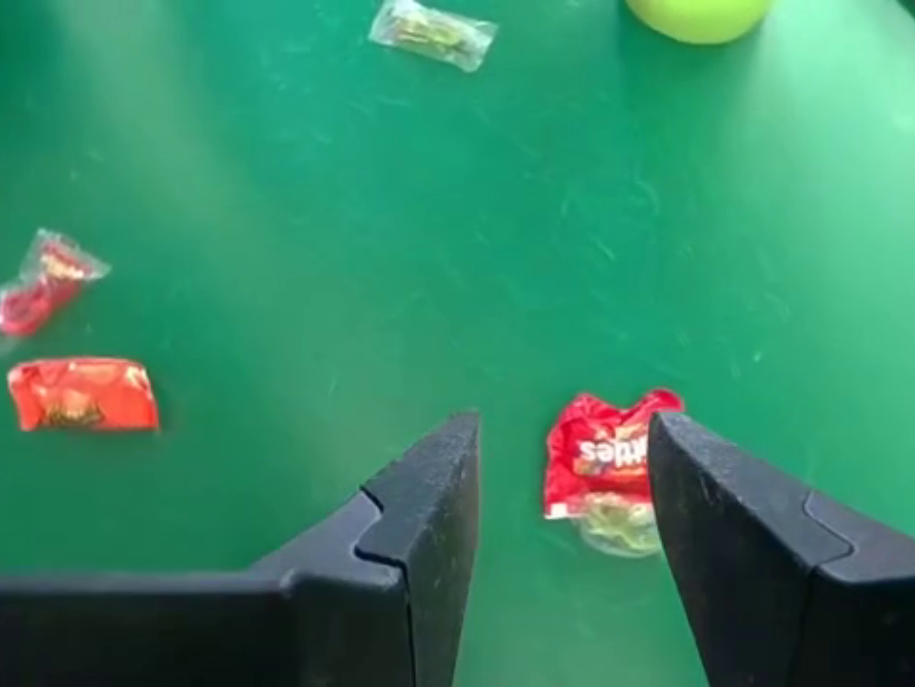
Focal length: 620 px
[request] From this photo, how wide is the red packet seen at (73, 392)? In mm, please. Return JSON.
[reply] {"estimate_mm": 38}
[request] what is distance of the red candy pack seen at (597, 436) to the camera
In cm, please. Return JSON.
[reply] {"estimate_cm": 34.1}
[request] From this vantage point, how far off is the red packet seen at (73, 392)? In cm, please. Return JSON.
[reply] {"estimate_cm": 32.8}
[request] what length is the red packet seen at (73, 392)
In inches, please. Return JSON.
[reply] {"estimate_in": 2.9}
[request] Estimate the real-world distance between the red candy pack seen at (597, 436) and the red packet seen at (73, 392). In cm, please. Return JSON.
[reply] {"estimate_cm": 28.2}
